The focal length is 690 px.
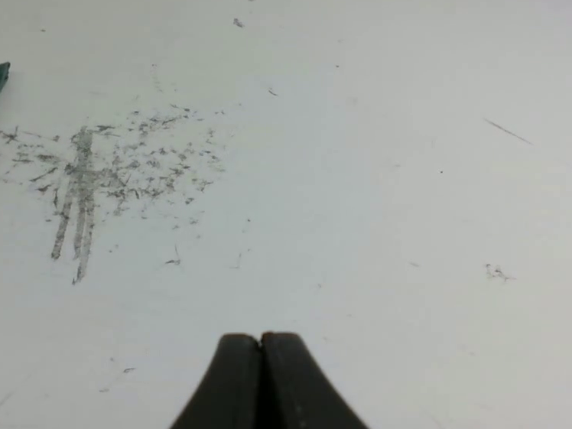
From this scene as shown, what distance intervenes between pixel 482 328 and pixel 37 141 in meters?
0.280

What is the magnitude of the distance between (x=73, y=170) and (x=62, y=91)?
102 mm

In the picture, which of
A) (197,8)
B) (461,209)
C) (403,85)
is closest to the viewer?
(461,209)

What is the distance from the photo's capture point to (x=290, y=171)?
0.416 metres

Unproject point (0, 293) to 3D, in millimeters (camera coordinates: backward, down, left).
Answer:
(-317, 37, 133)

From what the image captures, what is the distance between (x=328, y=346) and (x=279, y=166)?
0.145m

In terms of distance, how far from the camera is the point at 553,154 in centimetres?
45.5

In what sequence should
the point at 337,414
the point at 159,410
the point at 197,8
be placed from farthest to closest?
1. the point at 197,8
2. the point at 159,410
3. the point at 337,414

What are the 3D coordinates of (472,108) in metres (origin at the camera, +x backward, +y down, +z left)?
(-0.497, -0.074, -0.131)

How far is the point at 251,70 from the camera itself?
524mm

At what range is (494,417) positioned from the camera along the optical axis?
284 millimetres

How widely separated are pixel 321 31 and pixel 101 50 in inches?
7.32

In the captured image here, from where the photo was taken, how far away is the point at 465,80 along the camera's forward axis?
1.751 feet

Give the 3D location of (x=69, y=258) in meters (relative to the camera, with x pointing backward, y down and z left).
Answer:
(-0.339, 0.022, 0.108)

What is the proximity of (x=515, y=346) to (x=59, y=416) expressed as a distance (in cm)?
19.6

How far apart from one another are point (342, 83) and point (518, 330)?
9.85 inches

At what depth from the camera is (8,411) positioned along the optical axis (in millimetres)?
266

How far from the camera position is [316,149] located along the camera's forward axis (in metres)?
0.440

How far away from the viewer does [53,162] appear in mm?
406

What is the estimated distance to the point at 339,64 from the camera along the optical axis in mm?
542

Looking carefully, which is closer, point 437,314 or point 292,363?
point 292,363

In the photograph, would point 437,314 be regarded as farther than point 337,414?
Yes

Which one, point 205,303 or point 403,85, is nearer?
point 205,303
